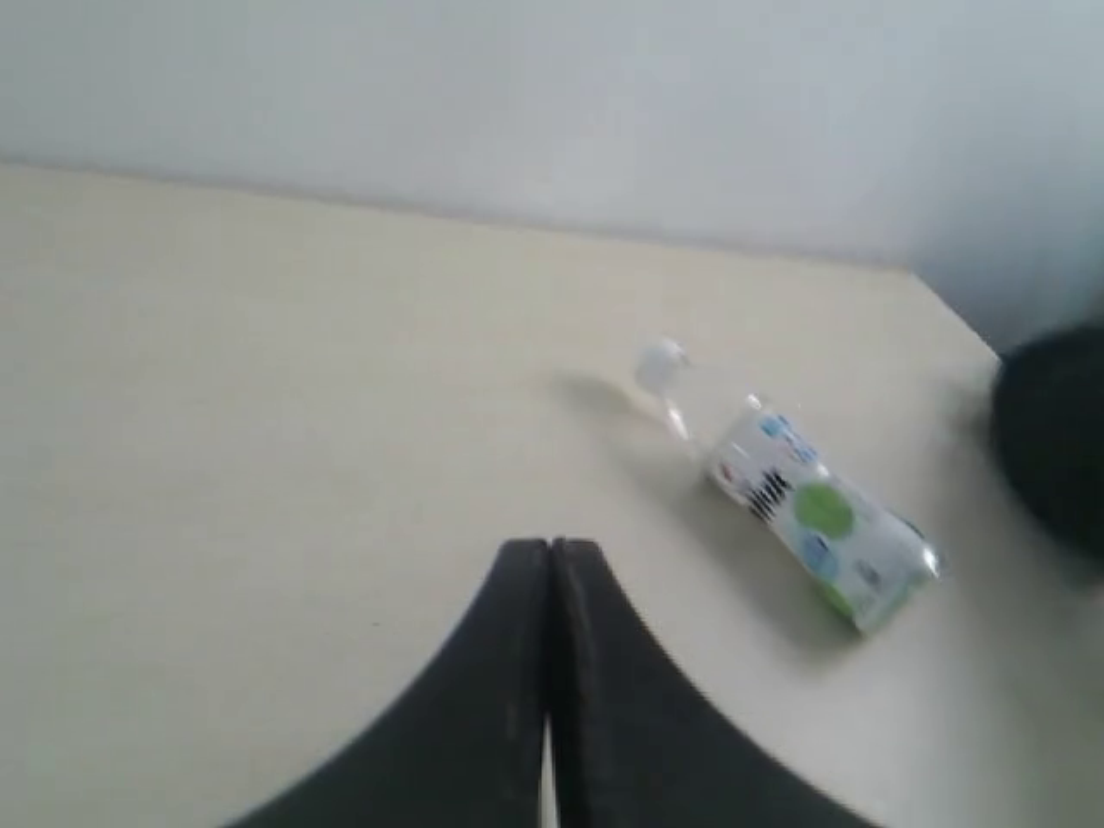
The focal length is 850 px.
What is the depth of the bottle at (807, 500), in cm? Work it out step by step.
Actual span ≈ 22.7 cm
Opposite edges: (652, 345), (904, 597)
Span in pixels = √((904 − 652)² + (597 − 345)²) = 356 px
Distance = focal length × actual span ÷ span in pixels = 850 × 22.7 ÷ 356 = 54.2 cm
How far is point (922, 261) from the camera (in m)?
1.053
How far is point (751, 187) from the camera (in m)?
0.850
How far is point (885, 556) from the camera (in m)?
0.524
